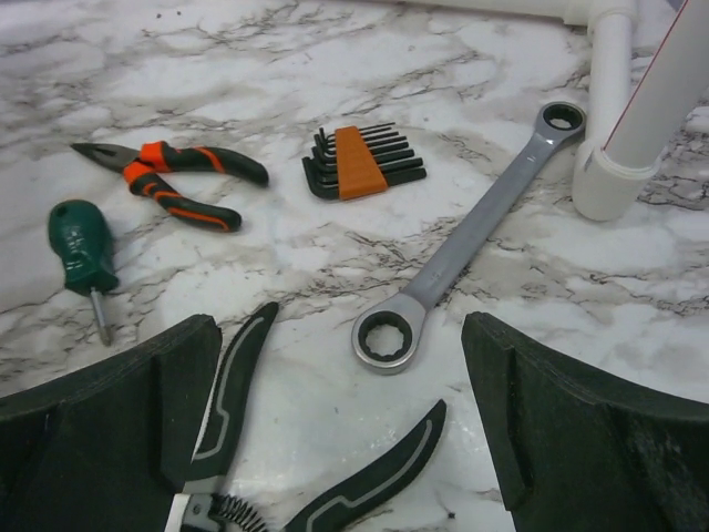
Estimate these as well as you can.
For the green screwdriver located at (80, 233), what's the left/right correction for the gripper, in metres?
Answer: left by 0.158 m
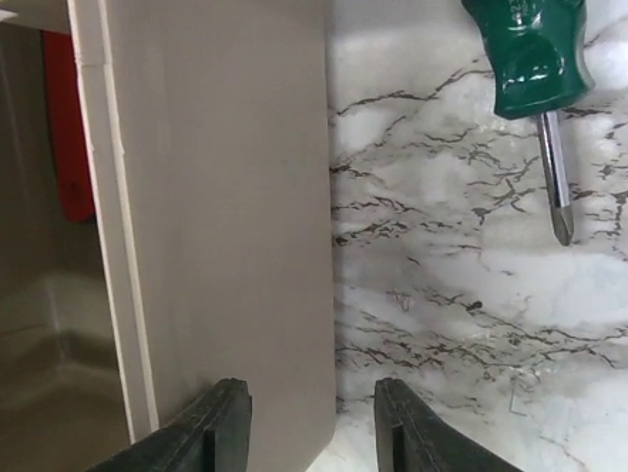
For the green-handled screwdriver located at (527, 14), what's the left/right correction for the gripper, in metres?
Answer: right by 0.055 m
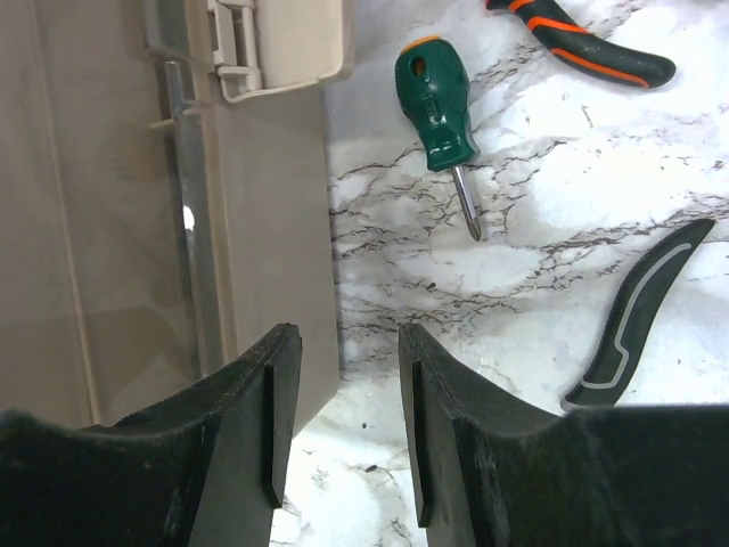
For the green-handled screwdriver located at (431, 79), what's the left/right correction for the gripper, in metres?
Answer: right by 0.036 m
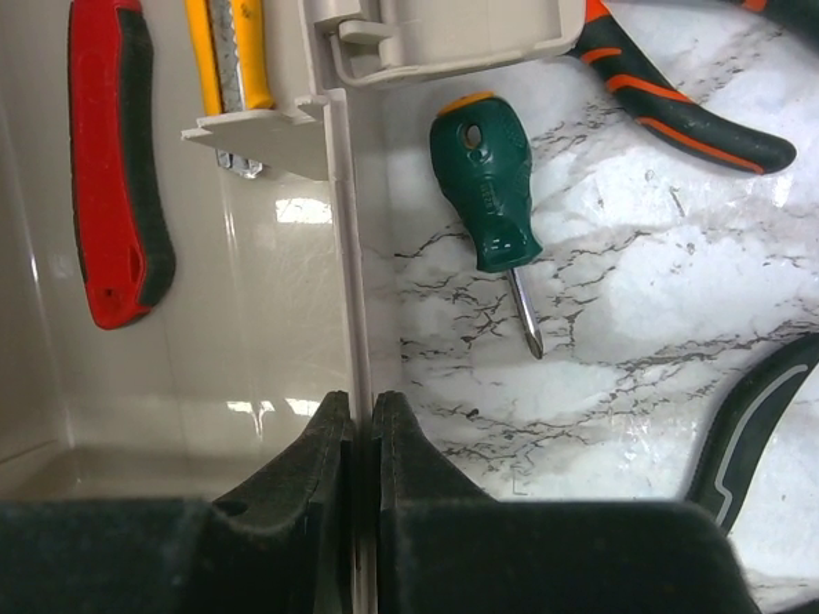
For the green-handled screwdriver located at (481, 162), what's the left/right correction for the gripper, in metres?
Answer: right by 0.036 m
